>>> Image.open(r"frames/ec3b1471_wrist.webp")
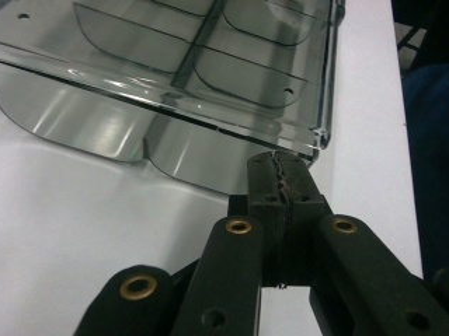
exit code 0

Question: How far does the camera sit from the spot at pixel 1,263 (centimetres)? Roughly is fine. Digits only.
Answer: 11

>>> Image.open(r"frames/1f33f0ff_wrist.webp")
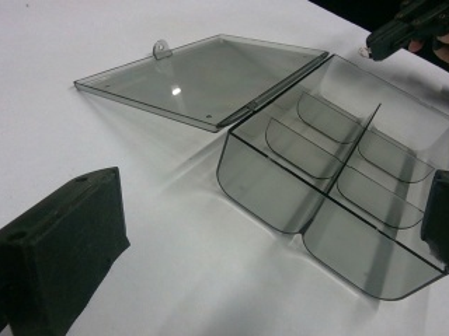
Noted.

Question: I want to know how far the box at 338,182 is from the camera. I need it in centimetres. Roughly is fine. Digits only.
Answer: 22

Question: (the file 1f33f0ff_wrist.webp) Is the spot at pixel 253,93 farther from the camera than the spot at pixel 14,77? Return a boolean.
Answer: true

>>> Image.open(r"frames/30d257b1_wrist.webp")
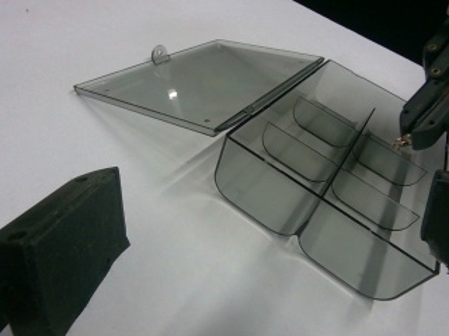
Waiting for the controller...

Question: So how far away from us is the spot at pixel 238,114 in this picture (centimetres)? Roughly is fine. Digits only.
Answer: 18

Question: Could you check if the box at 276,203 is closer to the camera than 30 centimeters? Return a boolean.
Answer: true

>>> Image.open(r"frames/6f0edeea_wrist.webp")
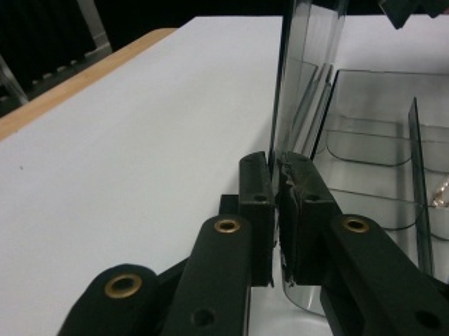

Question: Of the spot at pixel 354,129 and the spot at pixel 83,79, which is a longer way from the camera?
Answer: spot at pixel 83,79

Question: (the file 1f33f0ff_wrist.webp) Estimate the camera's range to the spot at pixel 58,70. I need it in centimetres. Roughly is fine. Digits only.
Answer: 23

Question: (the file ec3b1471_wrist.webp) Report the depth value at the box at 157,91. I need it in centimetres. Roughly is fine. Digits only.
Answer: 10

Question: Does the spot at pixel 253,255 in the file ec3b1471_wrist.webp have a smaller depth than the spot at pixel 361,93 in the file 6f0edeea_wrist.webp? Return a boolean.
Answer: true

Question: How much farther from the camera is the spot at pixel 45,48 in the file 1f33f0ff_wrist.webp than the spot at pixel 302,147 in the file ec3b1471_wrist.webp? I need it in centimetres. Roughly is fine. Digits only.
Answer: 15

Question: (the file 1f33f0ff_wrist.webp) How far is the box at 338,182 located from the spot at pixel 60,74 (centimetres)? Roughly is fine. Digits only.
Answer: 22

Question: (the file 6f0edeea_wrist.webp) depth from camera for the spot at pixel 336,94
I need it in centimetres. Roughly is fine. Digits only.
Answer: 25

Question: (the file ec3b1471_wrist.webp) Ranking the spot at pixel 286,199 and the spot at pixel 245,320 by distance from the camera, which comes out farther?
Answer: spot at pixel 286,199

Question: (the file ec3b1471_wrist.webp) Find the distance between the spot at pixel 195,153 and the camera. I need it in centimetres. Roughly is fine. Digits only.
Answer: 12

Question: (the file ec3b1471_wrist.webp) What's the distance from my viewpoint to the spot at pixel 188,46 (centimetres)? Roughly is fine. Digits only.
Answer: 18

